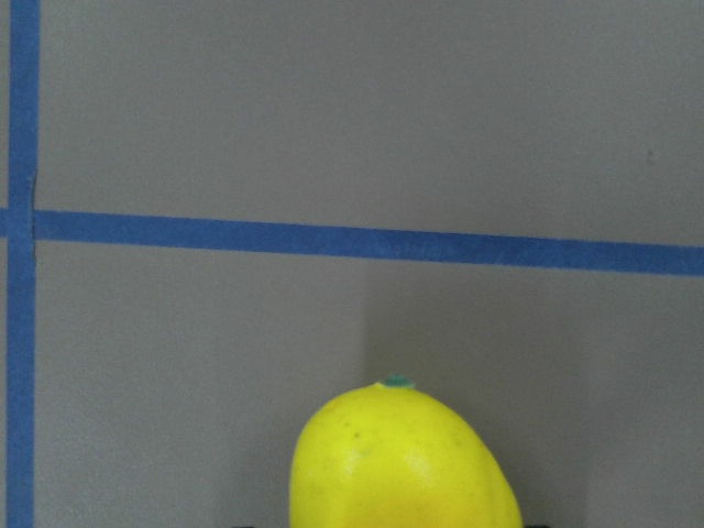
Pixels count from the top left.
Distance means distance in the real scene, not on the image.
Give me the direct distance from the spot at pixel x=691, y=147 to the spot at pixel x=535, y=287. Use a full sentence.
The spot at pixel x=691, y=147 and the spot at pixel x=535, y=287 sit about 6.7 cm from each other.

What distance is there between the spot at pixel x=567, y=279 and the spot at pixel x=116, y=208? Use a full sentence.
As the crow flies, the spot at pixel x=567, y=279 to the spot at pixel x=116, y=208 is 15.2 cm.

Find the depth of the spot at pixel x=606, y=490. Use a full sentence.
The distance between the lens and the spot at pixel x=606, y=490 is 17.4 cm.

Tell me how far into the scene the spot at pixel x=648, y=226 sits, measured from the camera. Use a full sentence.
The camera is separated from the spot at pixel x=648, y=226 by 16.7 cm.

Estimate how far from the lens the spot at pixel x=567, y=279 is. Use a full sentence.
In this image, the depth of the spot at pixel x=567, y=279 is roughly 16.9 cm.

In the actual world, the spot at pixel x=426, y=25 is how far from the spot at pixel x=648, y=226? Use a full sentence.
Between the spot at pixel x=426, y=25 and the spot at pixel x=648, y=226, the distance is 9.8 cm.

